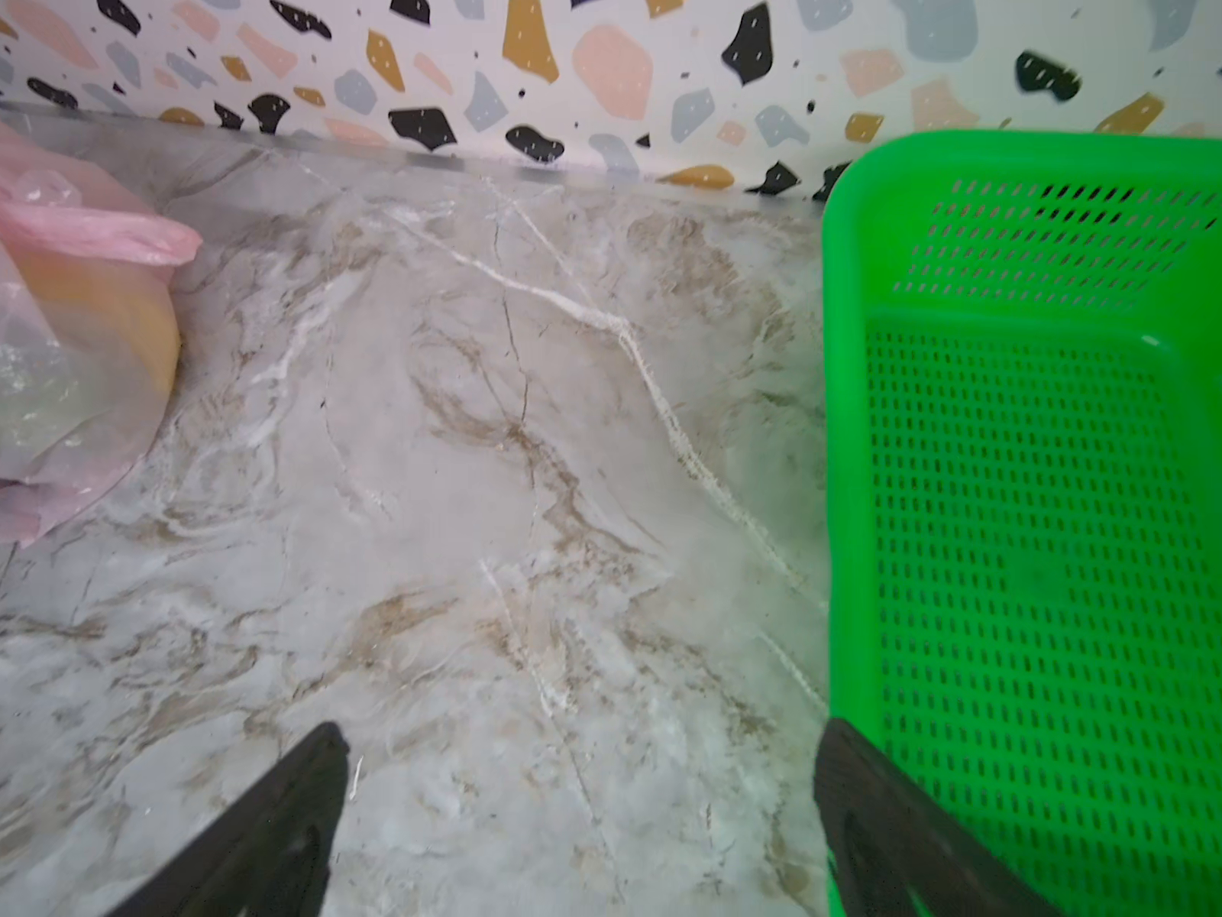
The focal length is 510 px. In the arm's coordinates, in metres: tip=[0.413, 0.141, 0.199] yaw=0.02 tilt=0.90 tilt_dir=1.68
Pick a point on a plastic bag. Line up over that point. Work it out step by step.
Plastic bag: at (16, 256)
Spot straight below the gripper: (619, 717)
Gap right in the picture ≈ -0.325 m
Gap up in the picture ≈ 0.222 m
Picture right, in the arm's axes = (cos(yaw), sin(yaw)) = (cos(0.02), sin(0.02)) = (1.000, 0.020)
Picture up, in the arm's axes = (-sin(yaw), cos(yaw)) = (-0.020, 1.000)
Move = gap right · picture right + gap up · picture up = -0.325 · (1.000, 0.020) + 0.222 · (-0.020, 1.000) = (-0.329, 0.215) m
New position = tip + move = (0.413, 0.141) + (-0.329, 0.215) = (0.084, 0.356) m
Distance to move = √((-0.329)² + 0.215²) = 0.393 m
Lined up before moving (within 0.02 m)? 0.393 ≥ 0.02, so no
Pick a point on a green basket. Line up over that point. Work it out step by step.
Green basket: at (1075, 294)
Spot straight below the gripper: (619, 717)
Gap right in the picture ≈ 0.274 m
Gap up in the picture ≈ 0.208 m
Picture right, in the arm's axes = (cos(yaw), sin(yaw)) = (cos(0.02), sin(0.02)) = (1.000, 0.020)
Picture up, in the arm's axes = (-sin(yaw), cos(yaw)) = (-0.020, 1.000)
Move = gap right · picture right + gap up · picture up = 0.274 · (1.000, 0.020) + 0.208 · (-0.020, 1.000) = (0.270, 0.213) m
New position = tip + move = (0.413, 0.141) + (0.270, 0.213) = (0.683, 0.354) m
Distance to move = √(0.270² + 0.213²) = 0.344 m
Lined up before moving (within 0.02 m)? 0.344 ≥ 0.02, so no
